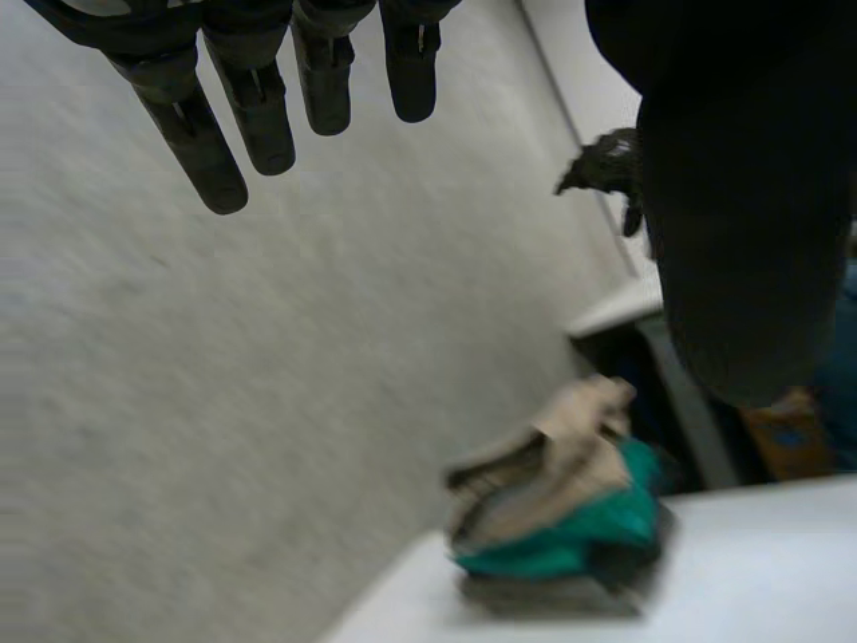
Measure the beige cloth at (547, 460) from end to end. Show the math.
True size ≈ 23.5 cm
Edge pixels: (457, 506), (628, 421)
Size in pixels = √((628 - 457)² + (506 - 421)²) = 191 px
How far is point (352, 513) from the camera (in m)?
0.864
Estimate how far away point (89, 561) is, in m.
0.568
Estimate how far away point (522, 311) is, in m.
1.580
